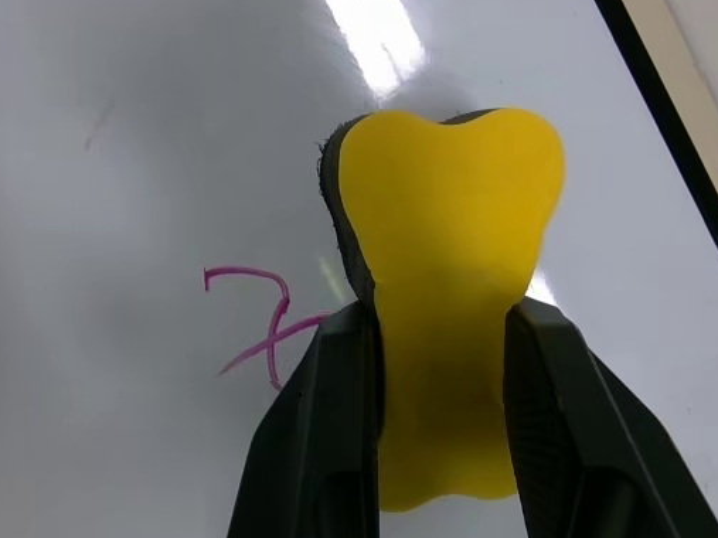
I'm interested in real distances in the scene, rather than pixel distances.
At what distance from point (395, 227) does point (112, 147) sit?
0.068 metres

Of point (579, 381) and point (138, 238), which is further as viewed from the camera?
point (138, 238)

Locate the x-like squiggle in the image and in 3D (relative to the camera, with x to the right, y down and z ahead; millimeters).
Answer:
(272, 340), at (-19, 16, 127)

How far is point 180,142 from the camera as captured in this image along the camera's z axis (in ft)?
0.392

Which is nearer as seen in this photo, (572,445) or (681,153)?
(572,445)

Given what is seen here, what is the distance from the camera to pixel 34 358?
0.126m

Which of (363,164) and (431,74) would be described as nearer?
(363,164)

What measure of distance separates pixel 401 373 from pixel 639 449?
37mm

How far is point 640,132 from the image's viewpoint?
0.122 metres

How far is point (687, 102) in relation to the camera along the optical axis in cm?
12.1

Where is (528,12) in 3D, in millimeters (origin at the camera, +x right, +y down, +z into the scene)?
(36, -55, 118)

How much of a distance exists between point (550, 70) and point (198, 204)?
81mm

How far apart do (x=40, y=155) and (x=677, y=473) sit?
127 mm

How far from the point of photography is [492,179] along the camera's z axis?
0.291ft

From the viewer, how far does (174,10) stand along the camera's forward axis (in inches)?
4.52

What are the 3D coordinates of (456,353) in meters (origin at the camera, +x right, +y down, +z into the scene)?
(0.016, 0.014, 0.091)

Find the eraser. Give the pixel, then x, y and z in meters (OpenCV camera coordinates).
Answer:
[449,296], at (0.015, 0.004, 0.090)

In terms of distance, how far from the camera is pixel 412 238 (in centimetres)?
8.8

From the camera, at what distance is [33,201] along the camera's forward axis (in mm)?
120
